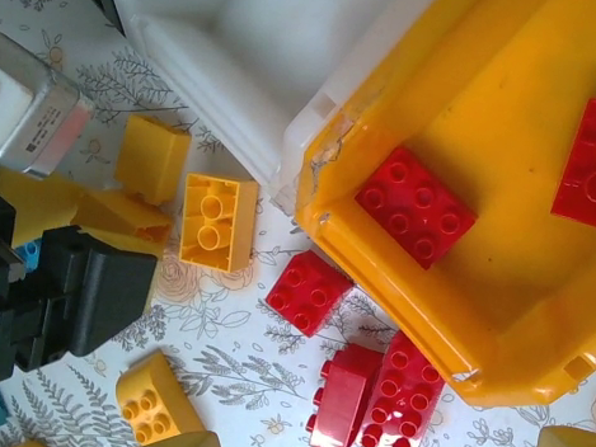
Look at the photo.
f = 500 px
Prompt: If you measured the red lego brick at pixel (425, 217) with a tape, what would you get along its longest side? Answer in metres. Round it. Digits only.
Response: 0.05

Prompt: Find which of the red lego brick at pixel (425, 217) and the orange lego at pixel (156, 408) lies farther from the camera.
Response: orange lego

Prompt: What gripper opening do I need for the red lego brick at pixel (425, 217)? Answer in metres. Round it. Digits only.
Response: 0.03

